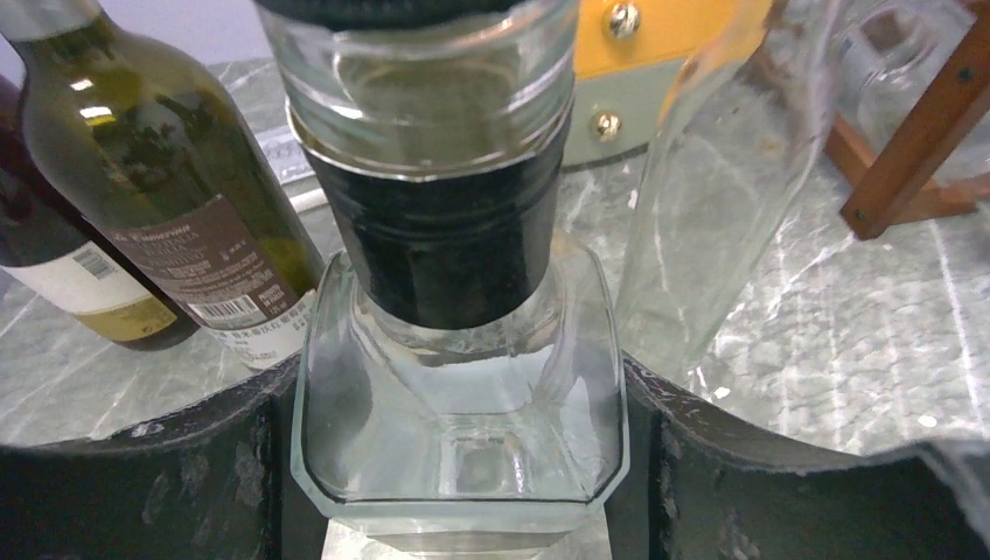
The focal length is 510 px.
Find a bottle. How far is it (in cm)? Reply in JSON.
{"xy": [143, 145], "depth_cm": 18.2}
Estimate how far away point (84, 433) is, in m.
0.320
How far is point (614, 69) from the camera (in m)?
0.333
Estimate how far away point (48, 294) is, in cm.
28.7
